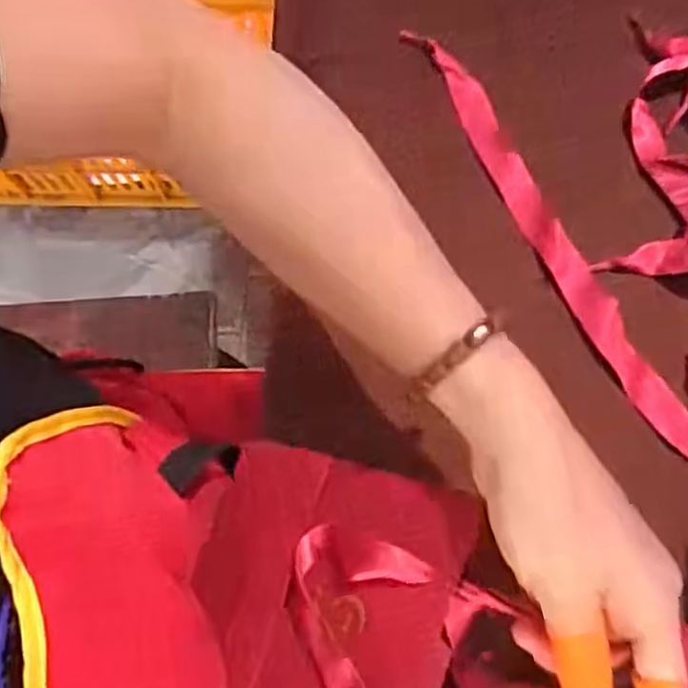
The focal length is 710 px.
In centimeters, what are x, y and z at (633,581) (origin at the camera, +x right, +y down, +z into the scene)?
(10.3, 8.4, 24.1)

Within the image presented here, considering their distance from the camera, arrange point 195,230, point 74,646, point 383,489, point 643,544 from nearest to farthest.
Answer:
point 74,646
point 643,544
point 383,489
point 195,230

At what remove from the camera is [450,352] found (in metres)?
0.25

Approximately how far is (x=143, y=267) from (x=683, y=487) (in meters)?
0.82

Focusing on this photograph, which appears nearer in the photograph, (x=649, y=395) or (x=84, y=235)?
(x=649, y=395)

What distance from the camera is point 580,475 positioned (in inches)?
9.66

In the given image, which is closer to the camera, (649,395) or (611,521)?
(611,521)

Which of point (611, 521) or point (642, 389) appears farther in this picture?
point (642, 389)

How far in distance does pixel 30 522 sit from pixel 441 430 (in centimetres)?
21.8

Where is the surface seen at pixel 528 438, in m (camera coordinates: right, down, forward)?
(0.067, 0.034, 0.250)

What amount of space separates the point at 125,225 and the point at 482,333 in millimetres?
898

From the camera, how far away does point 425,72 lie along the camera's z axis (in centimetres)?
44.2

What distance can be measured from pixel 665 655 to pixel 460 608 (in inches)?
3.17

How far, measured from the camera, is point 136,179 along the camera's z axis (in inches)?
39.99

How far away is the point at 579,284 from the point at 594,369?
4.7 centimetres

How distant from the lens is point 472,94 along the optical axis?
432mm

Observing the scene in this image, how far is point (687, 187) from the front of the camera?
386mm

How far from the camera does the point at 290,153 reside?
0.805 ft

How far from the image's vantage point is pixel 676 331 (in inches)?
17.36

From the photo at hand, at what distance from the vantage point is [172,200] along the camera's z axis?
104.6 centimetres

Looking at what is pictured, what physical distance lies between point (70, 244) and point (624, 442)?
2.950ft

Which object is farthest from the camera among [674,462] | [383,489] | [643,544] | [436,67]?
[436,67]

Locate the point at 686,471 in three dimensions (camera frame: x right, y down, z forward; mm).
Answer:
(178, 66, 353)
